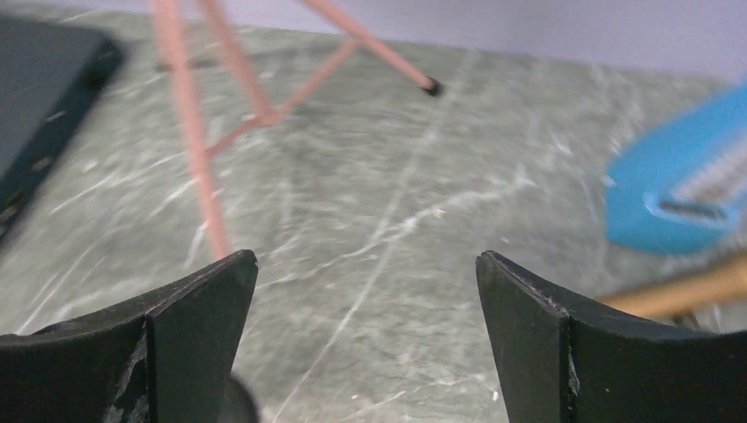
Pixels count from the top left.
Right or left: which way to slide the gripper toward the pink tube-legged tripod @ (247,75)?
left
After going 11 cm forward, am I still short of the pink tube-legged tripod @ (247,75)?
yes
